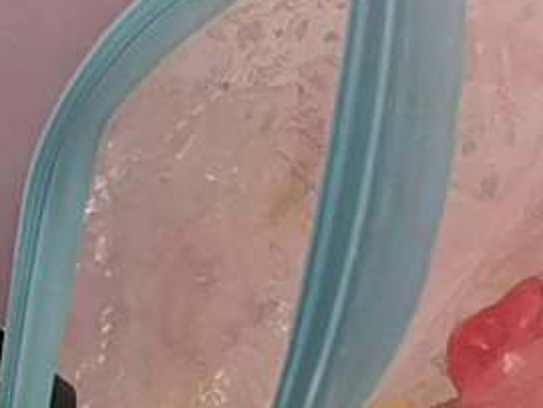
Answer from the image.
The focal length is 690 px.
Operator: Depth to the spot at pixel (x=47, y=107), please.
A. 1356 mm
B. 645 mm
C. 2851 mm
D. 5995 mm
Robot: B
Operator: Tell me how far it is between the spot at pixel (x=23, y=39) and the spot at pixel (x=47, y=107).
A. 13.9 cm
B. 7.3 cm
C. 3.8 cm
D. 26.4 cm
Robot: B
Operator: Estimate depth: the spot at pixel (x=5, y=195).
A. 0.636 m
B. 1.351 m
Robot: A
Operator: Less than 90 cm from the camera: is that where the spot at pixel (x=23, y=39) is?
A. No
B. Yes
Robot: B
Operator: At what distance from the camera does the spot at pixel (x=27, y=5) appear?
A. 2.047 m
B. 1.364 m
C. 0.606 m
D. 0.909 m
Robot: C
